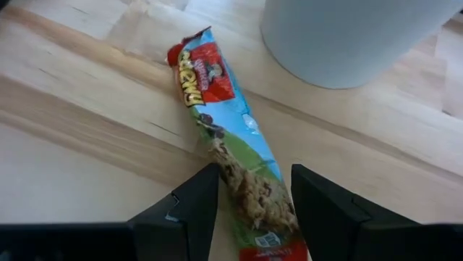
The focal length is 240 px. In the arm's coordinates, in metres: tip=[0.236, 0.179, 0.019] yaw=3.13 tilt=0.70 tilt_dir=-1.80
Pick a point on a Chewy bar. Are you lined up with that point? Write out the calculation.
Chewy bar: pixel (264, 220)
Where the gripper would land, going straight down: (255, 173)
Offset right in the image ~ 0.002 m
Offset up in the image ~ -0.021 m
Image right, in the arm's axes = (cos(yaw), sin(yaw)) = (cos(3.13), sin(3.13)) = (-1.000, 0.012)
Image up, in the arm's axes = (-sin(yaw), cos(yaw)) = (-0.012, -1.000)
Move = offset right * image right + offset up * image up = 0.002 * (-1.000, 0.012) + (-0.021) * (-0.012, -1.000) = (-0.002, 0.021) m
New position = tip + move = (0.236, 0.179) + (-0.002, 0.021) = (0.234, 0.200) m
Distance to move = sqrt((-0.002)**2 + 0.021**2) = 0.021 m
Lined up (within 0.02 m)? 0.021 >= 0.02, so no
